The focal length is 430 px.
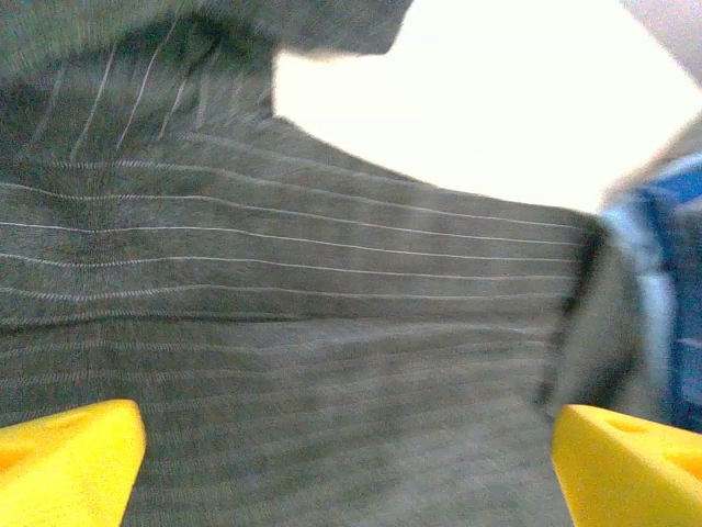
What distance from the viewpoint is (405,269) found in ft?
0.749

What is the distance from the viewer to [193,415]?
17.6 centimetres

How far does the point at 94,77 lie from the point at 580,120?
29.9 centimetres

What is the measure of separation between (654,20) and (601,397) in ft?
0.972

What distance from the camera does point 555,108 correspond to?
288mm

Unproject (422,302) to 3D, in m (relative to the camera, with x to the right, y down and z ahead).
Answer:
(0.043, 0.019, 0.235)

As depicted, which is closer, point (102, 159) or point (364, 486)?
point (102, 159)

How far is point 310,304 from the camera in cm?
20.2

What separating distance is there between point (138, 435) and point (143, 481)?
9.4 centimetres

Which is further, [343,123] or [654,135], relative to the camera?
[654,135]

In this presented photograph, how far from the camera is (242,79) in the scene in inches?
7.22

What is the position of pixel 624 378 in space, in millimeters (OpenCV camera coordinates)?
(206, 81, 314)

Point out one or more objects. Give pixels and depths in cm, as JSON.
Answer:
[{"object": "striped cloth", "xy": [297, 286], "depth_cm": 19.8}]

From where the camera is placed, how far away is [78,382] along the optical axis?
0.156m

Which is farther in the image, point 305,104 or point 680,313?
point 680,313

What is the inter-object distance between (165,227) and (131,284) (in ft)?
0.083

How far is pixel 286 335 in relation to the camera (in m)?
0.196

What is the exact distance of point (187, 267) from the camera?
17.4 cm
